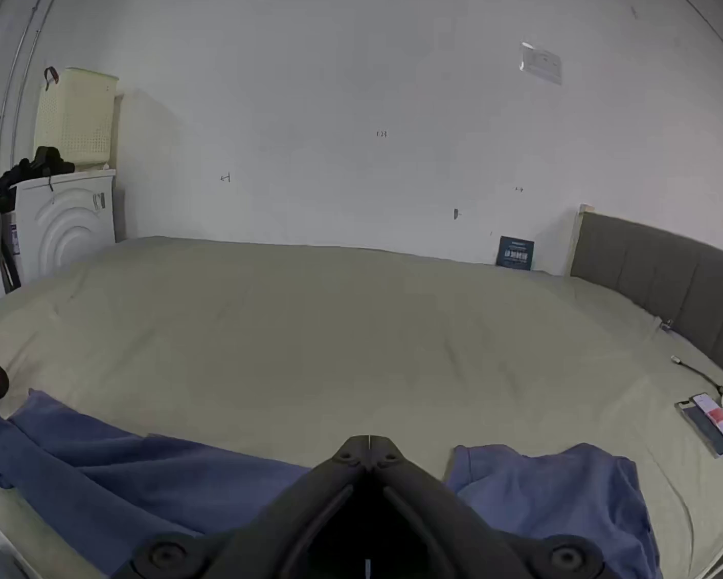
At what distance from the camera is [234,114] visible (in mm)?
1021

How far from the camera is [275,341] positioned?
0.404 m

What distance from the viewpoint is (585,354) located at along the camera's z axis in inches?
16.76

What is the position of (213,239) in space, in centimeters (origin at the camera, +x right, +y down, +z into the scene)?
(-66.0, -22.9, 118.7)

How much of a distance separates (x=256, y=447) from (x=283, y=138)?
1.141 m

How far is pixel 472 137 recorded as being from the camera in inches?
40.39

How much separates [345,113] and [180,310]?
952 millimetres

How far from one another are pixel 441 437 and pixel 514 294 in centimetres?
58.6

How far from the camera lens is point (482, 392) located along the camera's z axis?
0.331m

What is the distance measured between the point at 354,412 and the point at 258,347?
0.576 feet

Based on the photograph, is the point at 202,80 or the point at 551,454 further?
the point at 202,80

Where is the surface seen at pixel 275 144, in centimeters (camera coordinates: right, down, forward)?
(-34.9, -59.0, 106.4)

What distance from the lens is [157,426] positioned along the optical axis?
0.739 ft

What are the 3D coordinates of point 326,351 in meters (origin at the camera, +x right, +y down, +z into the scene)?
(-0.048, 0.085, 0.395)

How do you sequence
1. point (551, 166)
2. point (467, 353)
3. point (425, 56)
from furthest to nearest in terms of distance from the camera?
point (551, 166) > point (425, 56) > point (467, 353)

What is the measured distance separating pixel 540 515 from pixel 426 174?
1136mm

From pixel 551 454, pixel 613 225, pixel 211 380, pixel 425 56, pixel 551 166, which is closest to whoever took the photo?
pixel 551 454

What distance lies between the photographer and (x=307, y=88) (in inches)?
38.85

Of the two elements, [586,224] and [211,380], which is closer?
[211,380]

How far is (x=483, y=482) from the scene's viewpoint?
18.7 cm

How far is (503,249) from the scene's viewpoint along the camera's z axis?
1163 millimetres

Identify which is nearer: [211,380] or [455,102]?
[211,380]

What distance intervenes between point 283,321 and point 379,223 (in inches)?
30.89
